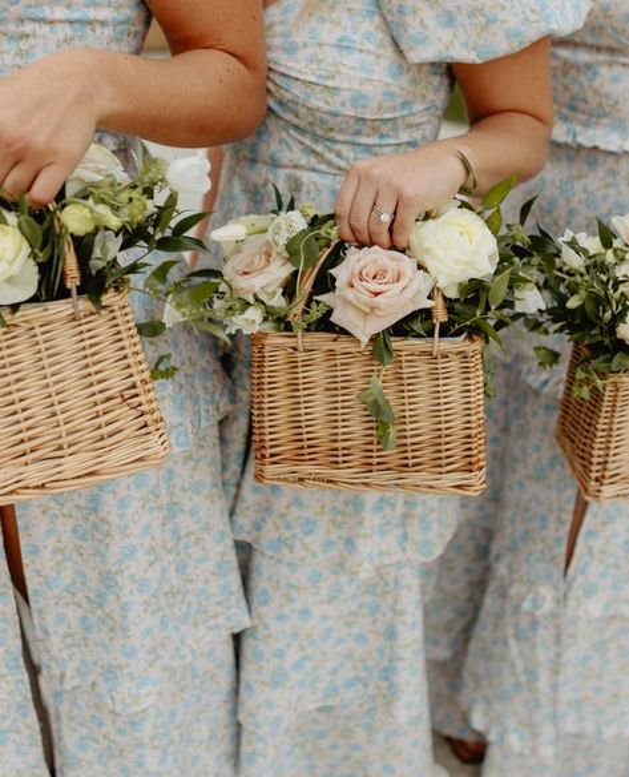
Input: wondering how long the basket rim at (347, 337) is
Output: approx. 0.24 metres
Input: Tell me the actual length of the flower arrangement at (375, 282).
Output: approx. 0.37 metres
